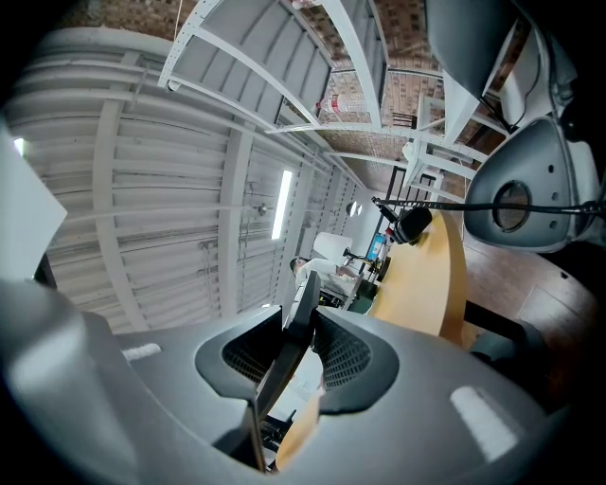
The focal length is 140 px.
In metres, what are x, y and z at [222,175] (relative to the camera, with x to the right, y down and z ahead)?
(-1.268, -1.022, 1.970)

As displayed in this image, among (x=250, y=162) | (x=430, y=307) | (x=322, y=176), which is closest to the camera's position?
(x=430, y=307)

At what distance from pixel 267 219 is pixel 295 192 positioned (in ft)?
3.519

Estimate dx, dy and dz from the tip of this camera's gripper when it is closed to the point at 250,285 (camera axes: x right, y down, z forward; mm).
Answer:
(-1364, 1125, 3440)

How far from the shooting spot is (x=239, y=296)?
10.884 ft

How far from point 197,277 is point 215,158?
2.019 meters

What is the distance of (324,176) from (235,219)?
10.576ft

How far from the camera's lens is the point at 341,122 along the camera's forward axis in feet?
2.725

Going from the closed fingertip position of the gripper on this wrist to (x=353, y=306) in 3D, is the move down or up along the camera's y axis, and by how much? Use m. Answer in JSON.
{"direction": "down", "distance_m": 0.239}

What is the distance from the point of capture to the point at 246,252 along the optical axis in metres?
3.041

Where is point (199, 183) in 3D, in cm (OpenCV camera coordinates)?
(-150.4, -83.6, 174.1)

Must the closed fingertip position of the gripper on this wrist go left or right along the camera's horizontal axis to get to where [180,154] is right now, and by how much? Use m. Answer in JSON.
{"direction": "left", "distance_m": 1.583}

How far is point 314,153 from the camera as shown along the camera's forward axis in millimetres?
2985

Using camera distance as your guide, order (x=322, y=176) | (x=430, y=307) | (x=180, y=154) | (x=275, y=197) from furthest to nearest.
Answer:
(x=322, y=176), (x=275, y=197), (x=180, y=154), (x=430, y=307)

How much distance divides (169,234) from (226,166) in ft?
4.300

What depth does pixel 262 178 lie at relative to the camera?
102.94 inches

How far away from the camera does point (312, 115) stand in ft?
2.608

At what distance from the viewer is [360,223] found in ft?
16.954

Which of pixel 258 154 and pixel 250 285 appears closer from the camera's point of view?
pixel 258 154

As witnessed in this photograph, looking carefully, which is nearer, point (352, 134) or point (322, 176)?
point (352, 134)

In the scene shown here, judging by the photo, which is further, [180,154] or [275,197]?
[275,197]

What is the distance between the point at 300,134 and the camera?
2667mm

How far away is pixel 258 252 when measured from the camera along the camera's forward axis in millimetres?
3358

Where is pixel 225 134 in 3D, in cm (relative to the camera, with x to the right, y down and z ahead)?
(-115.4, -158.9, 171.3)

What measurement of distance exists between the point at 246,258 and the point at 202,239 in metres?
1.168

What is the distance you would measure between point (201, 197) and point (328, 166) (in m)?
3.111

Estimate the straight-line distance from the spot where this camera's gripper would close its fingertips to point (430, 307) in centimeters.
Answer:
16.6
